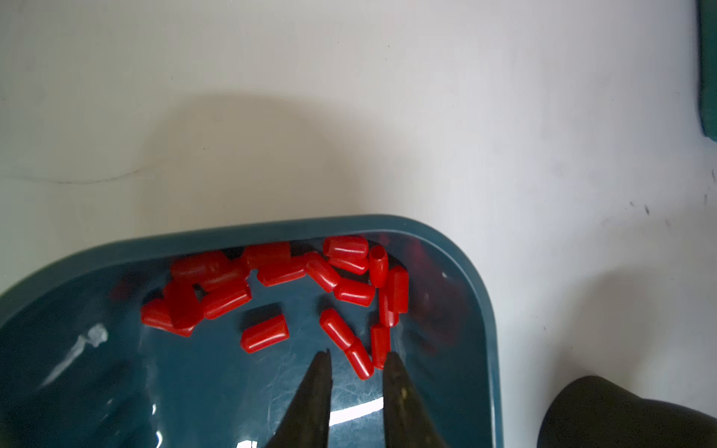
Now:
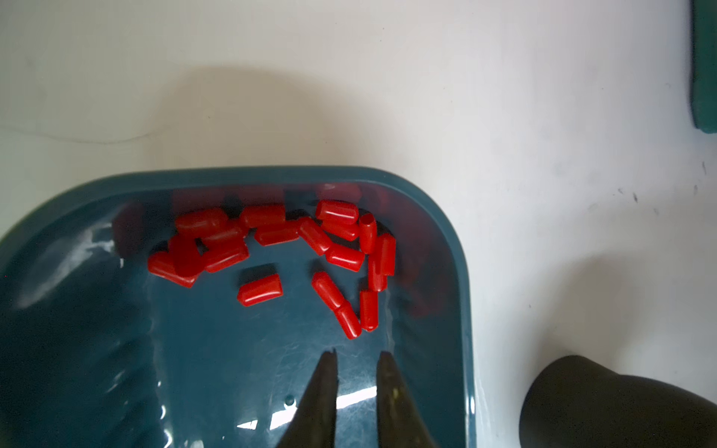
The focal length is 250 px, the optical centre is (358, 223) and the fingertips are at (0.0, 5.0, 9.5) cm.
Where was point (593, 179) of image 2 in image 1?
[604, 193]
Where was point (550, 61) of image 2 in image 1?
[559, 71]
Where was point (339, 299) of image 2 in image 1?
[350, 338]
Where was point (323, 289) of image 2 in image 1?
[332, 328]
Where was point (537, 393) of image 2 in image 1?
[555, 417]
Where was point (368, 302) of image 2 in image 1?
[379, 338]
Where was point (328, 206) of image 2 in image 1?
[337, 242]
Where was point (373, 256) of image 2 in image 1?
[385, 290]
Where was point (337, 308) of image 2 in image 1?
[348, 348]
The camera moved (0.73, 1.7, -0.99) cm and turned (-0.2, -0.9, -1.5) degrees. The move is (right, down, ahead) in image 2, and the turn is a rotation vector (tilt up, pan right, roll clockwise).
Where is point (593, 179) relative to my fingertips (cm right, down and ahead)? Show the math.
Match in image 1: (604, 193)
Lens distortion: small
With the camera's turn undone = (604, 193) rotated by (0.2, 0.9, 1.5) degrees = (613, 198)
Disparity in x = 613 - 593 = 20 px
Pixels from centre = 613 - 358 = 255 px
Depth = (focal length * move right - pixels from centre * move ahead) / disparity = (250 * 0.73 - 255 * (-0.99)) / 20 = (182.5 - (-252.45)) / 20 = 434.95 / 20 = 21.7 cm
Right of the camera: about 20.6 cm
Down from the camera: about -3.6 cm
From the fingertips = (right, down, depth) - fingertips = (20.6, -3.6, 21.7) - (0.0, 5.0, 9.5) = (20.6, -8.6, 12.2) cm
Is that point where the fingertips would close? no
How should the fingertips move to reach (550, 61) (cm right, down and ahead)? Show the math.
Match in image 1: (559, 71)
Lens distortion: small
With the camera's turn undone = (559, 71) rotated by (0.2, 0.9, 1.5) degrees = (570, 73)
Disparity in x = 570 - 550 = 20 px
Pixels from centre = 570 - 358 = 212 px
Depth = (focal length * move right - pixels from centre * move ahead) / disparity = (250 * 0.73 - 212 * (-0.99)) / 20 = (182.5 - (-209.88)) / 20 = 392.38 / 20 = 19.6 cm
Right of the camera: about 15.2 cm
Down from the camera: about -12.0 cm
From the fingertips = (right, down, depth) - fingertips = (15.2, -12.0, 19.6) - (0.0, 5.0, 9.5) = (15.2, -17.0, 10.1) cm
Is that point where the fingertips would close? no
